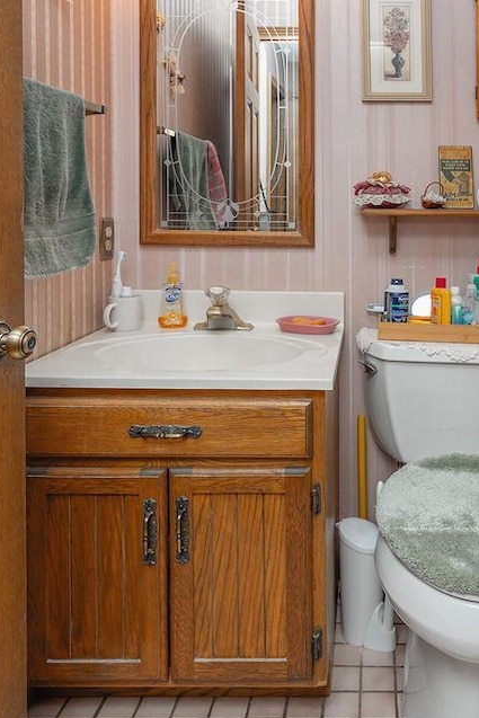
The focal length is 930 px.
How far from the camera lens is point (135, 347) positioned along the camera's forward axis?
2.36 metres

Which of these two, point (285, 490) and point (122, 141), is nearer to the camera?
point (285, 490)

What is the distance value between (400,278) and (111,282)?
82 cm

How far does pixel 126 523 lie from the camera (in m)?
1.89

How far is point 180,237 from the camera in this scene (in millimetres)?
2652

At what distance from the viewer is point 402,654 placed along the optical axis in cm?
223

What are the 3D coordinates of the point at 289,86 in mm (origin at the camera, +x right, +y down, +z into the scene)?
(138, -758, 2602)

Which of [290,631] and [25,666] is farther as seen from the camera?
[290,631]

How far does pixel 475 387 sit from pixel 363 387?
47cm

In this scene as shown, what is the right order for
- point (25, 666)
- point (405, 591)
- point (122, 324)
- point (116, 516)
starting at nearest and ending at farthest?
1. point (25, 666)
2. point (405, 591)
3. point (116, 516)
4. point (122, 324)

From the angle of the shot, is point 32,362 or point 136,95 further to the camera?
point 136,95

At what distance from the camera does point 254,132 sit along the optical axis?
2605 millimetres

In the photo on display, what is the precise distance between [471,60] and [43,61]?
1.20 meters

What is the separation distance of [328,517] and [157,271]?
1.00 m

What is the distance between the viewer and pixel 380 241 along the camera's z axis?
8.67 ft

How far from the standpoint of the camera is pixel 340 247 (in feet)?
8.69

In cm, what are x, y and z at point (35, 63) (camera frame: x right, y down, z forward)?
(-44, -64, 203)

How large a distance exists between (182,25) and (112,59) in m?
0.22

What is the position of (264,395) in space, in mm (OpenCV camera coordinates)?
(50, 73, 1878)

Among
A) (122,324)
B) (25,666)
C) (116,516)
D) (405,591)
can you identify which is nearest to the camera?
(25,666)

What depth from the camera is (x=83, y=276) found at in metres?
2.42

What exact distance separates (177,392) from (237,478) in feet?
0.70

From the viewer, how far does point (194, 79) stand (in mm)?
2605
